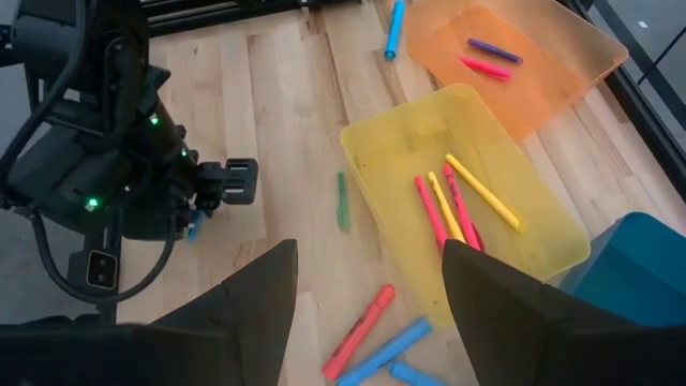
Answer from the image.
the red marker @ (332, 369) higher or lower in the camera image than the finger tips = Lower.
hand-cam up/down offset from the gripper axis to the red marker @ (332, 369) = Down 25 cm.
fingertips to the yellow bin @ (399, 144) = 40 cm.
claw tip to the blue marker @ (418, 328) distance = 31 cm.
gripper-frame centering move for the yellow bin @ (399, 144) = Right 7 cm and down 5 cm.
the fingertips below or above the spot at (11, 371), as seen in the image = Above.
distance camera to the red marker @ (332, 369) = 37 cm.
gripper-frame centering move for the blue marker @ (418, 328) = Right 8 cm and down 22 cm.
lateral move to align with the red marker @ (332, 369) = Left 2 cm.
